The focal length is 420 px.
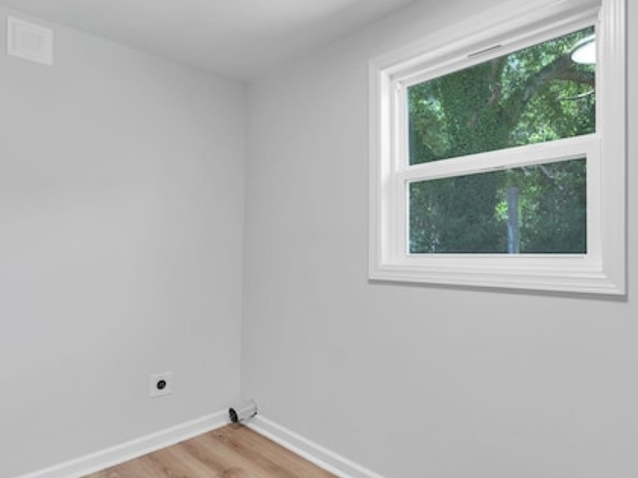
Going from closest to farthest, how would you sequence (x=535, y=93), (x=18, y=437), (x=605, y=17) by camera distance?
(x=605, y=17) < (x=535, y=93) < (x=18, y=437)

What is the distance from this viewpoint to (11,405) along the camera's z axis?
2084mm

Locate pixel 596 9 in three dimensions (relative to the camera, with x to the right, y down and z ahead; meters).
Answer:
(0.97, -0.80, 1.45)

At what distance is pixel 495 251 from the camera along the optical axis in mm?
1717

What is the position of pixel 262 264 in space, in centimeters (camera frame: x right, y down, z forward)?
(-35, 17, 277)

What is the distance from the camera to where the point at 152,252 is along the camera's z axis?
2.56 m

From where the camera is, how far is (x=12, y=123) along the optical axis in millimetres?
2127

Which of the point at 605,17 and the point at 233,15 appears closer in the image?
the point at 605,17

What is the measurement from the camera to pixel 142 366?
2.50 metres

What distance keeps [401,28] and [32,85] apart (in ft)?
5.82

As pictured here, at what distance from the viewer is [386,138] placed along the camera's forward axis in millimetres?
2076

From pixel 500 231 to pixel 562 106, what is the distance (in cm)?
51

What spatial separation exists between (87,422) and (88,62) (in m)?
1.88

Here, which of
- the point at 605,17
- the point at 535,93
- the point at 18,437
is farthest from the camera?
the point at 18,437

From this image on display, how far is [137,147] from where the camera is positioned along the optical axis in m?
2.51

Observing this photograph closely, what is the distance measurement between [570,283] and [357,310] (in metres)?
1.03

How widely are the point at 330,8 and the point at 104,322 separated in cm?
198

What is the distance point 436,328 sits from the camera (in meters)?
1.79

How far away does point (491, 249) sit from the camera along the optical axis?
1.73 metres

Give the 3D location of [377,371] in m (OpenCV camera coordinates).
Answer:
(0.29, 0.65, 2.02)

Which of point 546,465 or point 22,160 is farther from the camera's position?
point 22,160

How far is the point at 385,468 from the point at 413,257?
1.02 m

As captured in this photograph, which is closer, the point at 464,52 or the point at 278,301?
the point at 464,52
